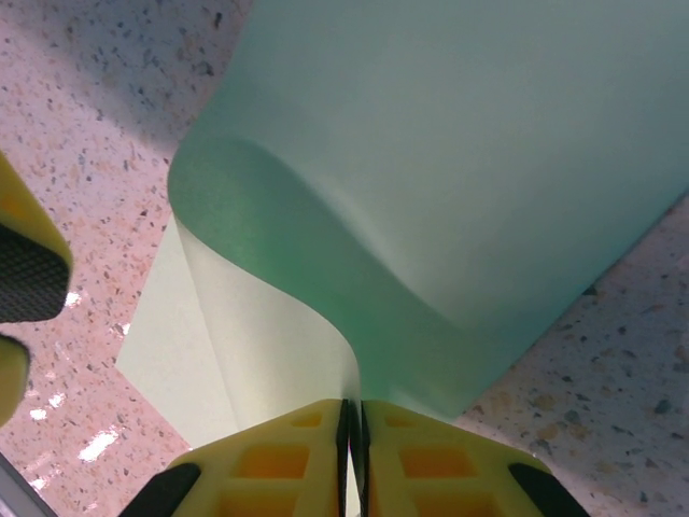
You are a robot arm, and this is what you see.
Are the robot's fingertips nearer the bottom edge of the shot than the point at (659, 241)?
yes
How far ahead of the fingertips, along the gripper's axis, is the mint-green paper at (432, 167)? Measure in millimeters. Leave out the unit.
20
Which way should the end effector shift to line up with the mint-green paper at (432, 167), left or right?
right
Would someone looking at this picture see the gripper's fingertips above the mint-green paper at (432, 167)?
no
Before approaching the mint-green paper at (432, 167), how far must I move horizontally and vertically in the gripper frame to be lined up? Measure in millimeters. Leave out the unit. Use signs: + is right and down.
(17, -51)
